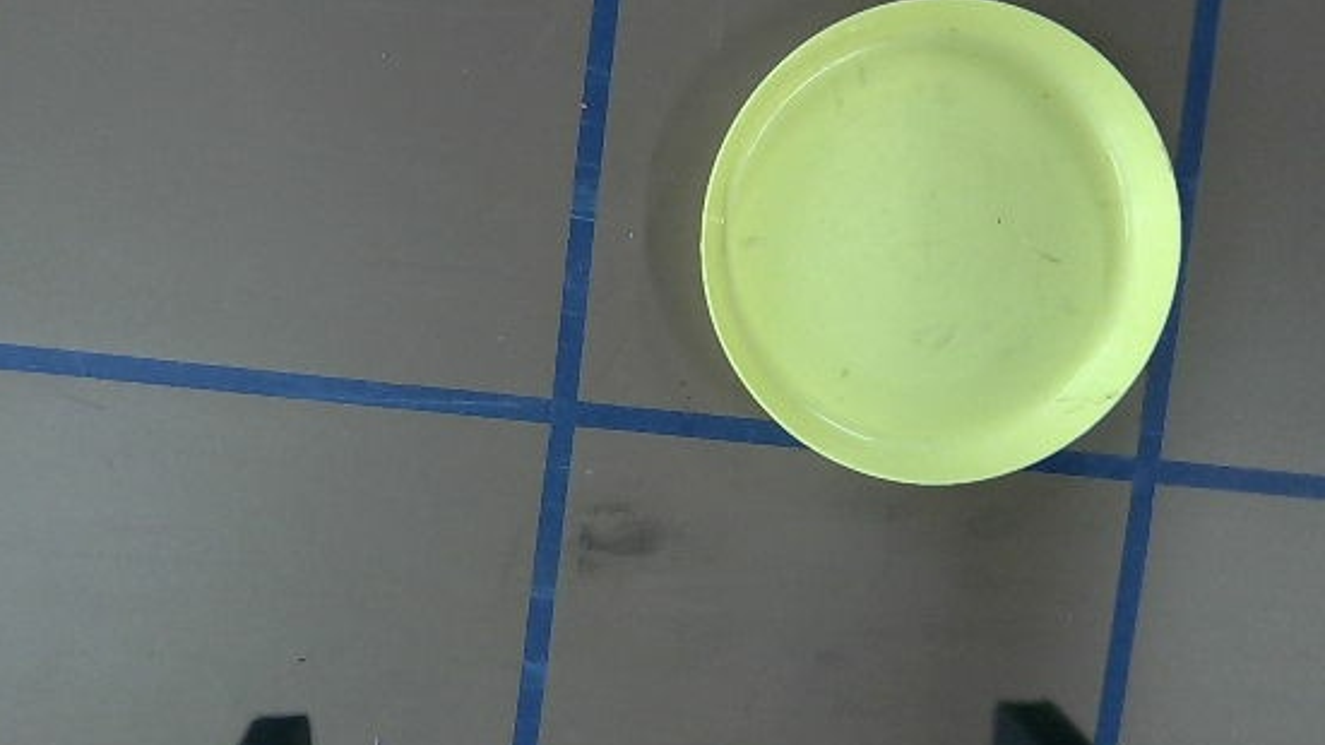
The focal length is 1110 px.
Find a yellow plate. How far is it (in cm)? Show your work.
Pixel: (943, 229)
Edges: (703, 239), (1179, 239)
Apparent span = 1179 - 703 = 476 px
Real span ≈ 18.3 cm
Distance = focal length × real span / apparent span = 1110 × 18.3 / 476 = 42.7 cm
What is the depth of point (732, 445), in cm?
44.0
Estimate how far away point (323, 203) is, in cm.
42.7
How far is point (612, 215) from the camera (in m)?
0.432
